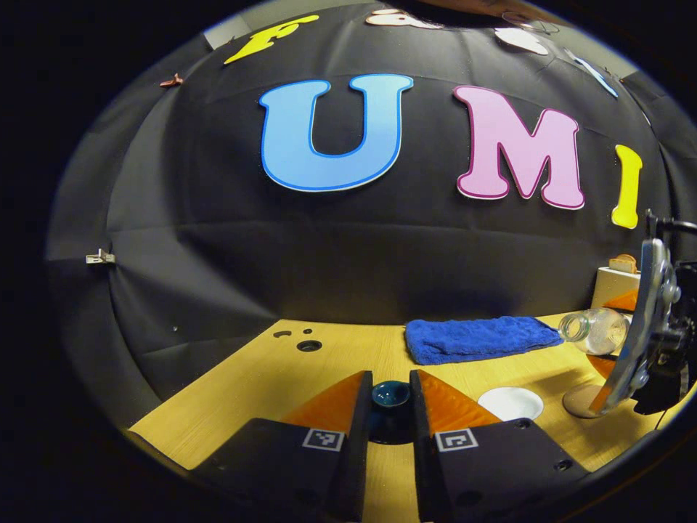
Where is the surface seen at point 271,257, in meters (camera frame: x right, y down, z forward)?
(-0.176, -0.011, 0.519)

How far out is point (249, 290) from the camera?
0.57m

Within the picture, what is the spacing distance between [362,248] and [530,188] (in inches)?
15.15

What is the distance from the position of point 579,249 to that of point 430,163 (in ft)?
1.49

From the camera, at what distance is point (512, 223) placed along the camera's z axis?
390 millimetres

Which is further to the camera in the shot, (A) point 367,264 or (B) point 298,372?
(A) point 367,264

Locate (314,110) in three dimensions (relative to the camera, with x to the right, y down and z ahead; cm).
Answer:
(-8.6, -34.4, 37.9)

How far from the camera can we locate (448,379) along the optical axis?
30.5 centimetres

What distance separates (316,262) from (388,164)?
270mm

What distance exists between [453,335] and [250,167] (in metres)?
0.59

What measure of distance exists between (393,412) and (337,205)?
0.41 m

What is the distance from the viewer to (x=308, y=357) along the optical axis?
41.5cm

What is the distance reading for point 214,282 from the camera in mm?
555

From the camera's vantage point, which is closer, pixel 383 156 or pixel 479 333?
pixel 383 156

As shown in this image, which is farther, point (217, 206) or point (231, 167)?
point (217, 206)

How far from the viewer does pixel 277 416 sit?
23.4cm

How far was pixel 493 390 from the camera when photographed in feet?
0.80

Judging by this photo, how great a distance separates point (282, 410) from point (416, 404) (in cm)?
25.1

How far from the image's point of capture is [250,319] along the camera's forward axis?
1.972 feet

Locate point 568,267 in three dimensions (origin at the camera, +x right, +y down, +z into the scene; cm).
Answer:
(54.1, 1.4, 39.1)

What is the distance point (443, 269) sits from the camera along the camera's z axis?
0.46 meters
